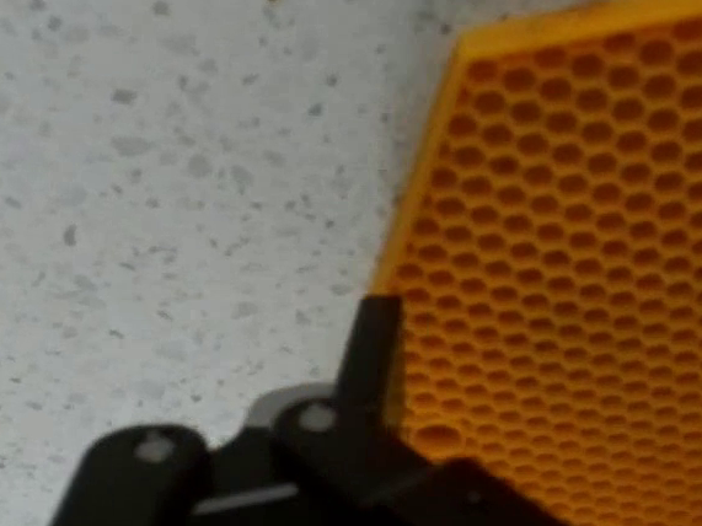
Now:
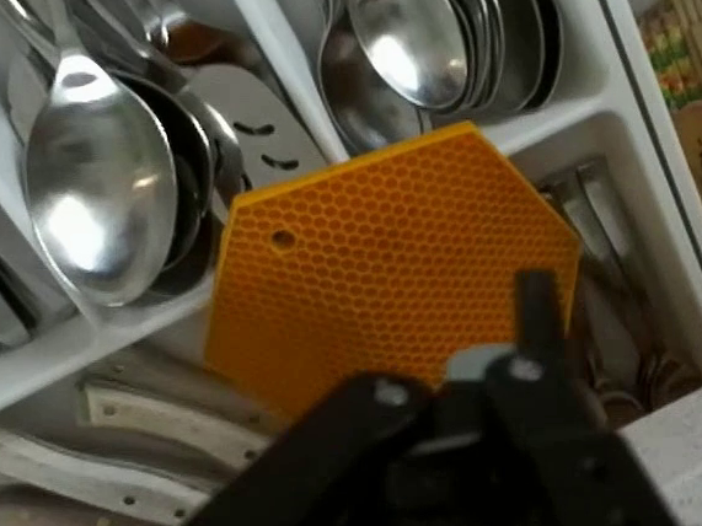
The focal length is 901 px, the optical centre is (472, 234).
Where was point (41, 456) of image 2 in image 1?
out of view
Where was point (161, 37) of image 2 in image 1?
out of view
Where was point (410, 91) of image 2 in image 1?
out of view
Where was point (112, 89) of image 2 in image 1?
out of view
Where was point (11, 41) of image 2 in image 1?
out of view
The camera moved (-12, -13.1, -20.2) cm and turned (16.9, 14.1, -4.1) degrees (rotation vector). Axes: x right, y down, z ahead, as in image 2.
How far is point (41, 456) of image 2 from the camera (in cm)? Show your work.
Same point in image 1: out of view, so can't triangulate
Estimated depth: about 40.5 cm
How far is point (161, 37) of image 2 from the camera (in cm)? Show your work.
Same point in image 1: out of view, so can't triangulate
Estimated depth: about 35.7 cm
